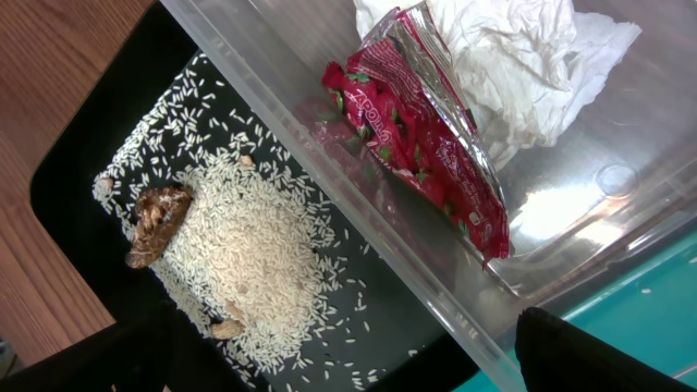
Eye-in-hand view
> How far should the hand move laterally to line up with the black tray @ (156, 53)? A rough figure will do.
Just about 12 cm to the left.
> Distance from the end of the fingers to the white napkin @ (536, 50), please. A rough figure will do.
15 cm away.
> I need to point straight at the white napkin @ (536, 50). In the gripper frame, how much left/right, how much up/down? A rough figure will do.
Shift 9 cm to the right and 6 cm up.
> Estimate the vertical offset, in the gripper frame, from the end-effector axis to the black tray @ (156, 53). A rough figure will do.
The up/down offset of the black tray @ (156, 53) from the tool axis, in the end effector's frame, is 6 cm up.
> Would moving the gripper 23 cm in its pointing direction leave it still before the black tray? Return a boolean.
False
